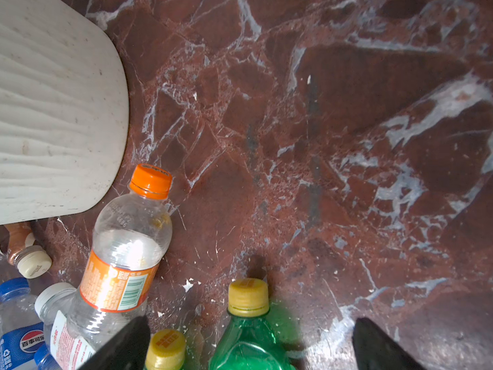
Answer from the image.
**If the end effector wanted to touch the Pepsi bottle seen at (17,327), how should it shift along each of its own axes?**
It's 0.292 m left, 0.181 m down and 0.131 m forward in the gripper's frame.

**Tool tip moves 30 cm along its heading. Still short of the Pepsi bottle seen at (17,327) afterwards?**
no

